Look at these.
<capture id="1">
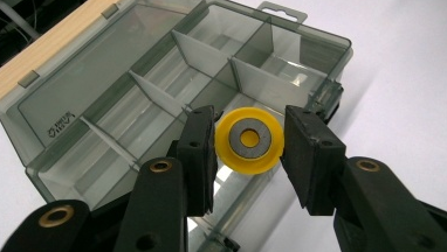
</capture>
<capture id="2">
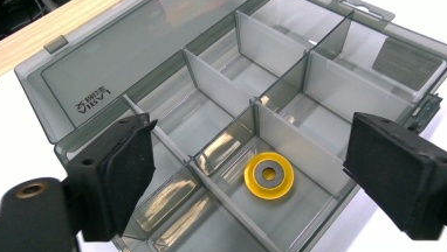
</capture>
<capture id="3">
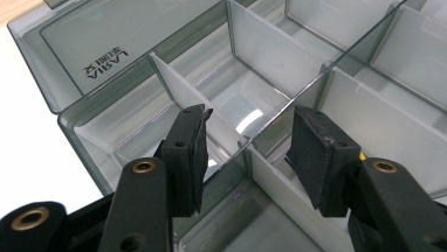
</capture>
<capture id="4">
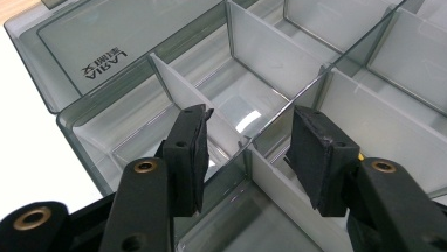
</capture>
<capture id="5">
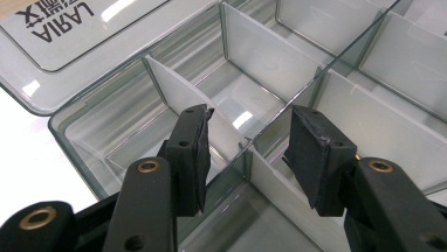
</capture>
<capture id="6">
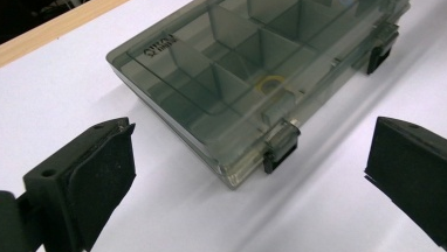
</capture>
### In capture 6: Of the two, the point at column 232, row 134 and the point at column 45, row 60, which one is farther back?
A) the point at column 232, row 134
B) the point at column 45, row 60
B

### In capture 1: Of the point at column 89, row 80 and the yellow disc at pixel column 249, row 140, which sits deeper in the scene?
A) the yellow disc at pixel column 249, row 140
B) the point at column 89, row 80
B

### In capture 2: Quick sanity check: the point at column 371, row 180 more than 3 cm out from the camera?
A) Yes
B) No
A

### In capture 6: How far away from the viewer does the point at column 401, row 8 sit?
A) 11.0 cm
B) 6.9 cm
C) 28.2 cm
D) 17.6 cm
D

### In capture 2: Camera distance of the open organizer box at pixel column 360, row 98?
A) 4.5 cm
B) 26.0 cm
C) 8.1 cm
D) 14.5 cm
D

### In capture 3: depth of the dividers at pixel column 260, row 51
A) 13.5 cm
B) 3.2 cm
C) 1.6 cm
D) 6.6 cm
A

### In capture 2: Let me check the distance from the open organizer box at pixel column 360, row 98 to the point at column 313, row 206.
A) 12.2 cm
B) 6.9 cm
B

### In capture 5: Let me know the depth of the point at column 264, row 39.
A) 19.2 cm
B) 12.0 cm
B

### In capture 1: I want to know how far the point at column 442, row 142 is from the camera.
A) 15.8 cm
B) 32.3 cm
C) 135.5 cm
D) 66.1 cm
A

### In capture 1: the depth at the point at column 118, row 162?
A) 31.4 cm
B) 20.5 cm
B

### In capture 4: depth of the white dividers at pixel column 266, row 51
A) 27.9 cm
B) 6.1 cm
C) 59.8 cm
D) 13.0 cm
D

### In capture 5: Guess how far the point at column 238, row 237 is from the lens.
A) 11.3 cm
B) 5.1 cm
A

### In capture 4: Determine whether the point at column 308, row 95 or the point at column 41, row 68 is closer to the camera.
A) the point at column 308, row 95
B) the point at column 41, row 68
A

